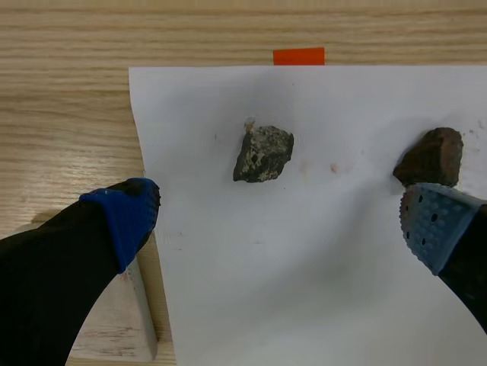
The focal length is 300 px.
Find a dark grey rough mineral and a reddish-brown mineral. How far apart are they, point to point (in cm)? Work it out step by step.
Dark grey rough mineral: at (262, 152), depth ≈ 11.6 cm
Reddish-brown mineral: at (432, 155), depth ≈ 11.9 cm
Difference in the image plane ≈ 6.8 cm
Depth difference = 11.9 - 11.6 = 0.3 cm
Straight-line distance = √(difference in the image plane² + depth difference²) = √(6.8² + 0.3²) = 6.8 cm
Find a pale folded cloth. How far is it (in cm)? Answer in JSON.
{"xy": [114, 328], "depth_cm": 18.0}
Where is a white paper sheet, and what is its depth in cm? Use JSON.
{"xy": [252, 289], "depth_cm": 17.6}
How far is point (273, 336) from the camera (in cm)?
19.3
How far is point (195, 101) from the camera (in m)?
0.129
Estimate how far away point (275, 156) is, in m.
0.118
